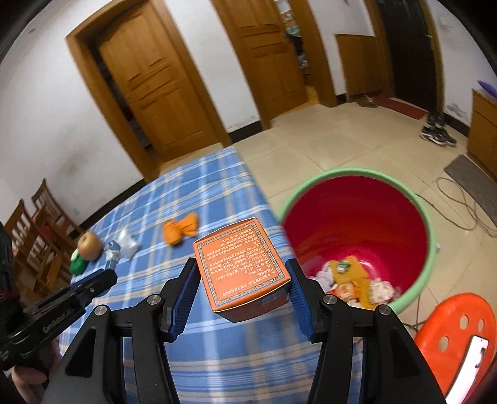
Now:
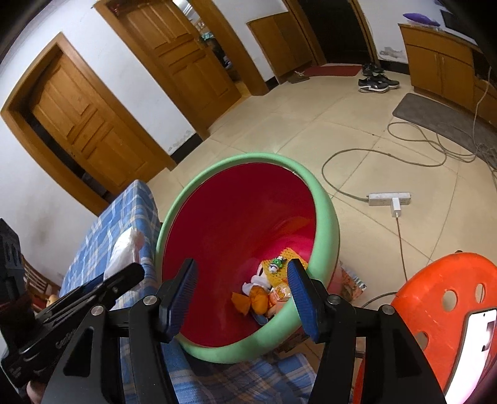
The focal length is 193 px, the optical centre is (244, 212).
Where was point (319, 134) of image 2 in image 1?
[377, 164]
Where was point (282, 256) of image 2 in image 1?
[347, 261]
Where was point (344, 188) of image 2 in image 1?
hidden
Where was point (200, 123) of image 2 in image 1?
[265, 113]
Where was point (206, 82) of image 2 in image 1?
[280, 77]
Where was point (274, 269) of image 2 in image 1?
[342, 269]
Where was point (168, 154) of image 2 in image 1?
[227, 131]
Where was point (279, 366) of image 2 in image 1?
hidden
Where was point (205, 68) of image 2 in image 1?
[283, 63]
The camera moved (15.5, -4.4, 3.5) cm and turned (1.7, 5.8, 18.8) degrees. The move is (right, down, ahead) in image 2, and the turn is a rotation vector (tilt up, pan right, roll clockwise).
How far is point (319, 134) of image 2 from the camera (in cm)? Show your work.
Same point in image 1: (377, 164)
Lens distortion: too large to triangulate
Depth: about 105.3 cm
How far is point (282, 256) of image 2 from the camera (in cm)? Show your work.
Same point in image 1: (347, 261)
Lens distortion: too large to triangulate
Depth: about 40.1 cm
